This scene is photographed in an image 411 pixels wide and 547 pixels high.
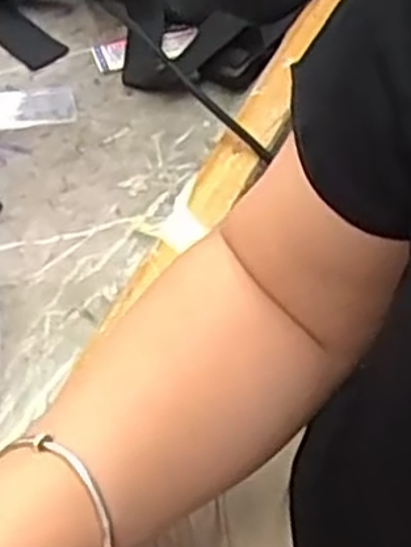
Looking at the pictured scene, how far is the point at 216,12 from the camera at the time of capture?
0.598 metres

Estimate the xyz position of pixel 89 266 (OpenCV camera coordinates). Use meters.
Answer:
(-0.065, -0.004, 0.508)

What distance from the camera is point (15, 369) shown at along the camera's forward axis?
46.8 cm

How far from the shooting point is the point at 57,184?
543 mm

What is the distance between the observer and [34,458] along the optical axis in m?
0.341

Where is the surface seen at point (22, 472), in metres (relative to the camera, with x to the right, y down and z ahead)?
(-0.067, 0.073, 0.336)

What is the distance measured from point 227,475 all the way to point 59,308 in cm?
15.4

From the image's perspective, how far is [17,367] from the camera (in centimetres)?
46.9

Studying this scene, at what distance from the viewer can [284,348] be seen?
379 millimetres

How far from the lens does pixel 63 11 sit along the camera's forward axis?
2.094 feet

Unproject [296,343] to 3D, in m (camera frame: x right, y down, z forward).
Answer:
(0.037, 0.028, 0.381)

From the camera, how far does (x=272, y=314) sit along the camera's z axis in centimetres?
37.6

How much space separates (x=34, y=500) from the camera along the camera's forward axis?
1.079ft
